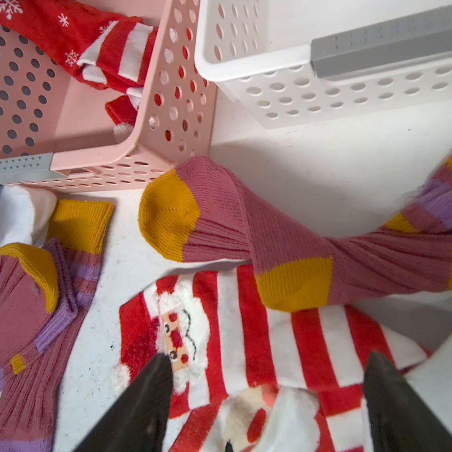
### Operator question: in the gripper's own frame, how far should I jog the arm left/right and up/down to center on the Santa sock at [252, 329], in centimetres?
left: 0.8 centimetres and down: 6.5 centimetres

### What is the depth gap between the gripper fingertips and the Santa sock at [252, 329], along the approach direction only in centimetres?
~7.0 centimetres

